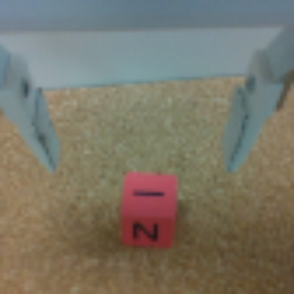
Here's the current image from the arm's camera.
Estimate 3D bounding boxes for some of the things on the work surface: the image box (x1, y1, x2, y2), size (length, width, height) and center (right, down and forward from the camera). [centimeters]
- red cube: [122, 172, 178, 248]; [3.6, 3.5, 3.7]; [0.1, 4.3, 24.7] cm

